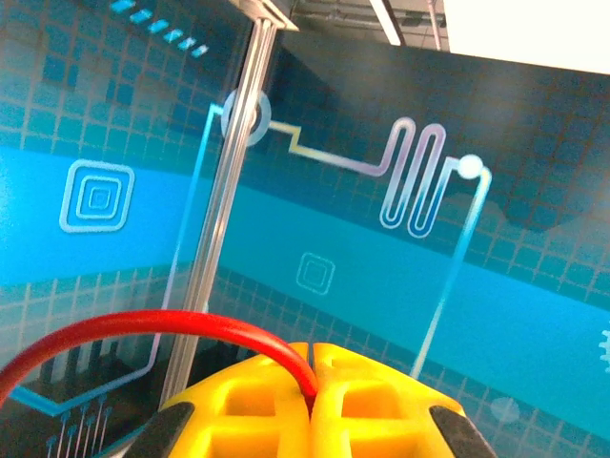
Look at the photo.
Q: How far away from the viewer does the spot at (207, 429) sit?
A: About 0.057 metres from the camera.
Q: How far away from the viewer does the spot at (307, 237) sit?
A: About 0.759 metres from the camera.
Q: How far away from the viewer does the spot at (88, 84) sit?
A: About 0.515 metres from the camera.
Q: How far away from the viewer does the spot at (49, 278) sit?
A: About 0.558 metres from the camera.
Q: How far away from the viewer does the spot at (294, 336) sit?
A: About 0.783 metres from the camera.
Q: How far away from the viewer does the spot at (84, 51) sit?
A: About 0.497 metres from the camera.
